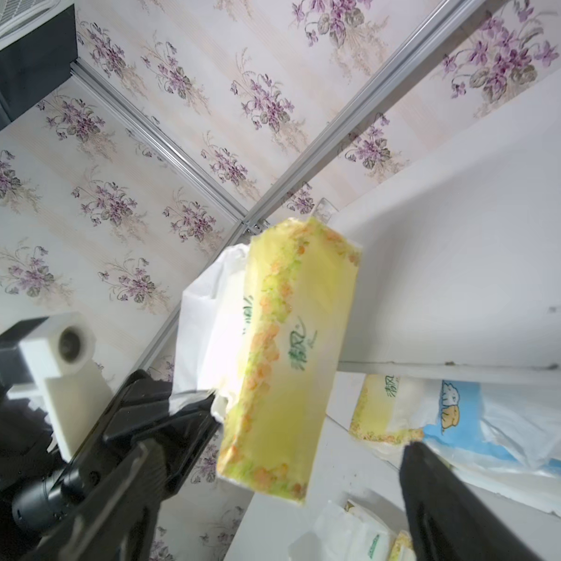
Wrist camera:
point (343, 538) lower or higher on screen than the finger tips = lower
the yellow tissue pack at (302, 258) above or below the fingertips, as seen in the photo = above
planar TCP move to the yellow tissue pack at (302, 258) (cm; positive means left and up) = -1.2, +2.4
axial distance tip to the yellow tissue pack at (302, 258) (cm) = 8.6
